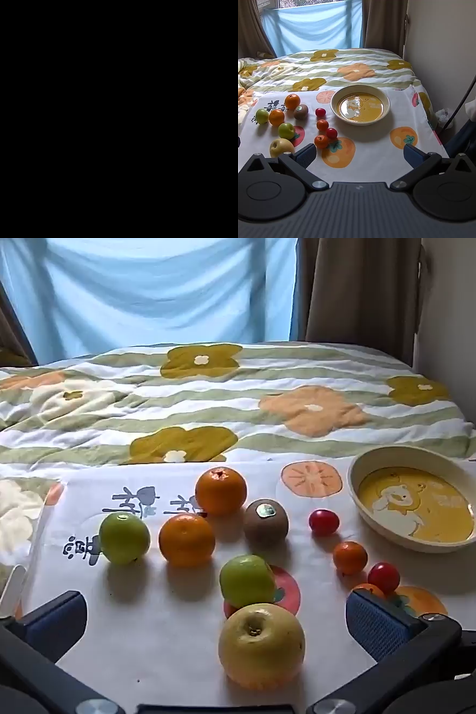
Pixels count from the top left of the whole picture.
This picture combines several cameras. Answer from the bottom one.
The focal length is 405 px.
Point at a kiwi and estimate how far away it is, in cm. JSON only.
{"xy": [266, 520], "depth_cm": 42.5}
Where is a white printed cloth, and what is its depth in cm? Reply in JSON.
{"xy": [168, 642], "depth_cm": 35.6}
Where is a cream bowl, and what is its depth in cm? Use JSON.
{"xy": [420, 506], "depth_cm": 47.4}
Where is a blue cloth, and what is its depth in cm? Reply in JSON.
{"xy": [146, 274], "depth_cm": 149.6}
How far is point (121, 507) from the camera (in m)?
0.503
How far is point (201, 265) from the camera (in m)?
1.492
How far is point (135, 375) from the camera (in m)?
1.275
